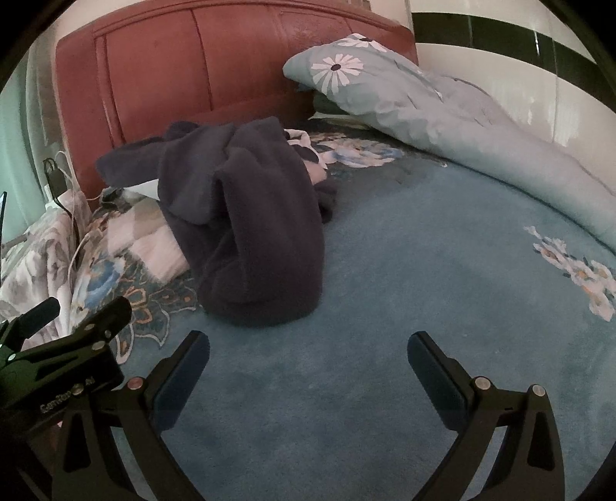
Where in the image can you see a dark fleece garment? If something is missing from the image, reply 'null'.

column 250, row 227

